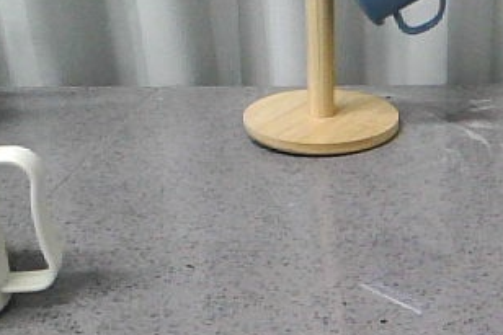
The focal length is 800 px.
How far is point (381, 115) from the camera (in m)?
0.66
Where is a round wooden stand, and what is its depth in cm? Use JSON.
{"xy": [280, 123], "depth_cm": 64.0}
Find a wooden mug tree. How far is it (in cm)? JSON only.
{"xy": [316, 120], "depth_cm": 64.6}
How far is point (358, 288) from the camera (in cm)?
43.7
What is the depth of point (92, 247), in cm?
48.6
